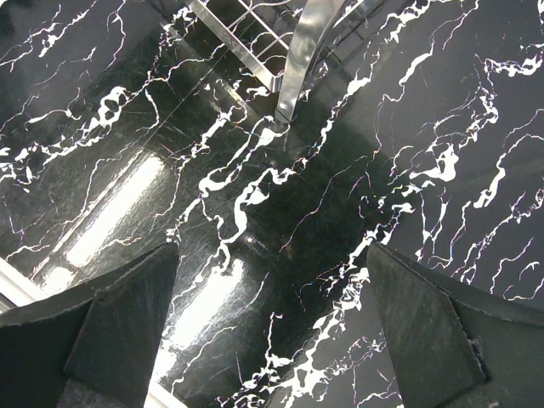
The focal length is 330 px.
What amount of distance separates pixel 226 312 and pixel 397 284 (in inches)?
9.56

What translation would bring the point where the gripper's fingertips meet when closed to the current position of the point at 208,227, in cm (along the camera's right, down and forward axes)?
(-6.4, 0.0, 18.1)

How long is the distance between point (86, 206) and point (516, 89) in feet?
1.527

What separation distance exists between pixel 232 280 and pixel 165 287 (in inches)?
7.81

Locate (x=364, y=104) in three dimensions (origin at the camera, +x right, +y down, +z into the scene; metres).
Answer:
(0.093, -0.108, 0.347)

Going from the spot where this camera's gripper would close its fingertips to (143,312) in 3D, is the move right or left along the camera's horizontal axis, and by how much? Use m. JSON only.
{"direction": "left", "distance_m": 0.042}

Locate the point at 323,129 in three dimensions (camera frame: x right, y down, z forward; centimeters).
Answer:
(4.9, -8.0, 34.3)

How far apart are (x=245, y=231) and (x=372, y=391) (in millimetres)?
201

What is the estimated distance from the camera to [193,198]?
33.1 centimetres

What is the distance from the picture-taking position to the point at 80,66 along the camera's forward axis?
1.102 ft

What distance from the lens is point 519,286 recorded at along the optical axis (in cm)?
33.9

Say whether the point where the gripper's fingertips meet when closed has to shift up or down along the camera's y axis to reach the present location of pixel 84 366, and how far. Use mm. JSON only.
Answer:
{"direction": "down", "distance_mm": 18}

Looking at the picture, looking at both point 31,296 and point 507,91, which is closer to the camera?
point 31,296

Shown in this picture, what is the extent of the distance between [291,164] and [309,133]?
3.8 cm

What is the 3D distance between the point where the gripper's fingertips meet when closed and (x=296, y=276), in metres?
0.189

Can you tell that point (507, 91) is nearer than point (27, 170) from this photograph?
No

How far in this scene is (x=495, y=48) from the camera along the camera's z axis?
1.175 ft

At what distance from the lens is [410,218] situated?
1.114 feet

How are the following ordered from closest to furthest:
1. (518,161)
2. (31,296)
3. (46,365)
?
(46,365), (31,296), (518,161)

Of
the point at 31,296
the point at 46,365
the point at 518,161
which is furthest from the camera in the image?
the point at 518,161

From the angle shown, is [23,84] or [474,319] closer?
[474,319]

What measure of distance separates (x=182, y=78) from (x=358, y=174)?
0.674 ft

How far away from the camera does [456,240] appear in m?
0.340

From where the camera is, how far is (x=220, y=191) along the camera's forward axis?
0.333 meters

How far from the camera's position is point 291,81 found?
0.815 feet

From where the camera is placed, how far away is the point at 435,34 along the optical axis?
35.6 cm

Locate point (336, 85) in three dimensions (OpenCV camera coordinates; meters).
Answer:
(0.063, -0.128, 0.347)
